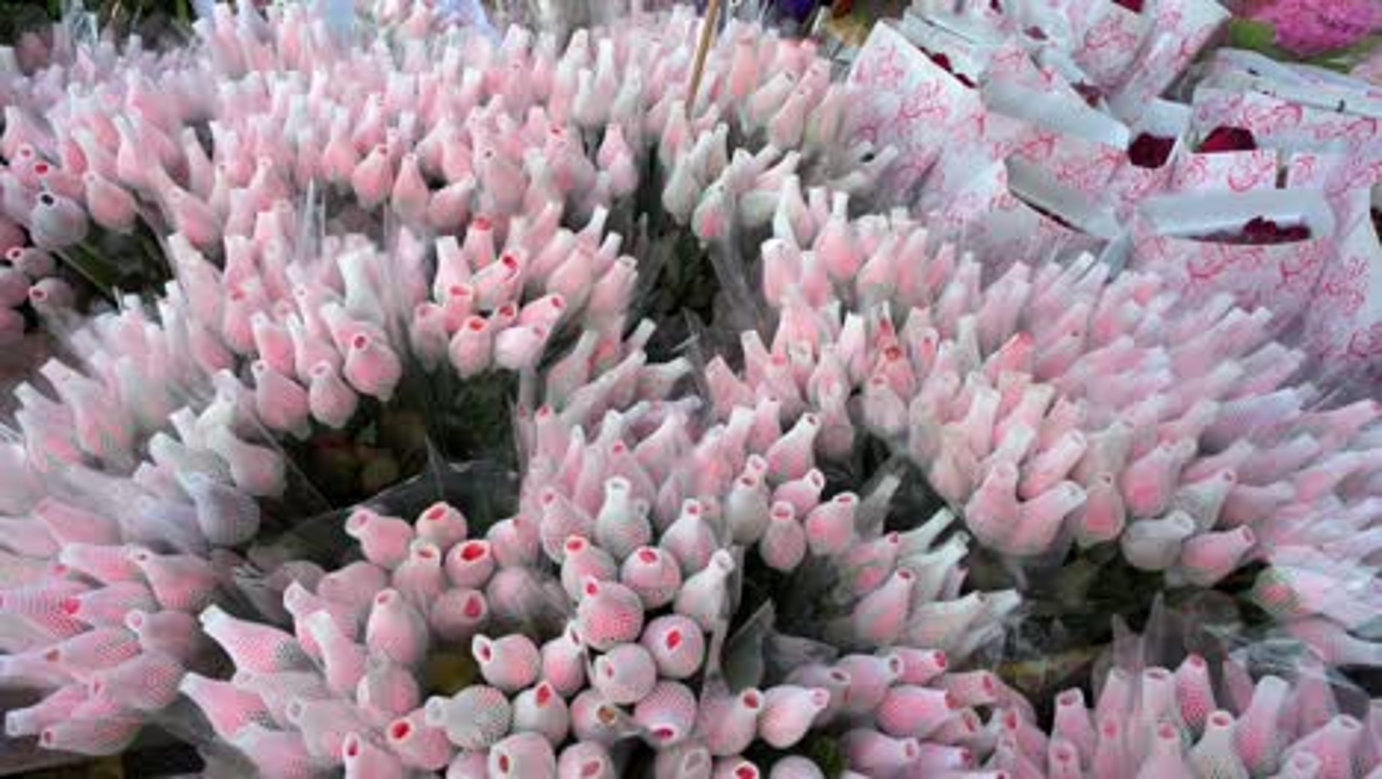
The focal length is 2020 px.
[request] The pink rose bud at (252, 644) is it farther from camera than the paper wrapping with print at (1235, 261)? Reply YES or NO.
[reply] NO
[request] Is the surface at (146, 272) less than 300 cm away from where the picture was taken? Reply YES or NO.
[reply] YES
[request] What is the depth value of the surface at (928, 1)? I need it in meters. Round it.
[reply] The surface at (928, 1) sits about 1.75 m away.
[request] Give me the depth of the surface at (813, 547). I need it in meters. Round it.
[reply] Maybe 1.11 m.
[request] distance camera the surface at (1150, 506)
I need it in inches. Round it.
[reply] It's 46 in away.
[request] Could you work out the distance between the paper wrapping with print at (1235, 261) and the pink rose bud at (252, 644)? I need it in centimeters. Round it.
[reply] My estimate is 77 cm.
